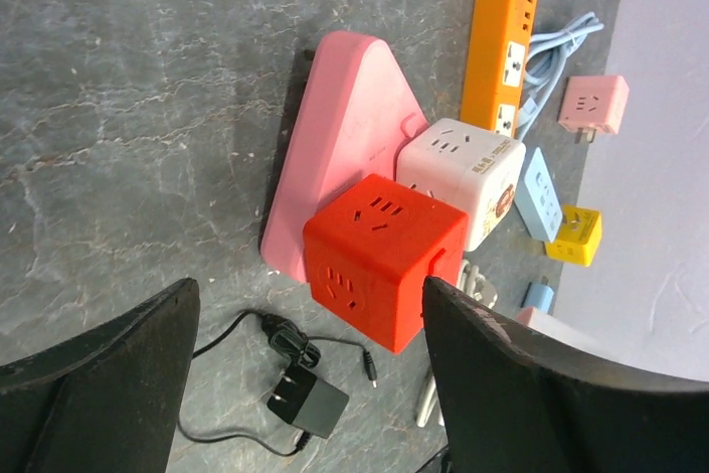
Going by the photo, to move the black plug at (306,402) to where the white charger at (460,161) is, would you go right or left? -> Right.
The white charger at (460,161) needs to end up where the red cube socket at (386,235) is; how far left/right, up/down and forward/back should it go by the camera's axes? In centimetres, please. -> Left: 4.9 centimeters, down: 4.1 centimeters, back: 4.4 centimeters.
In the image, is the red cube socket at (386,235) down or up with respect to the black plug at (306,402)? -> Up.
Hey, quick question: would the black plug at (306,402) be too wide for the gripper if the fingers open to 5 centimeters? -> No.
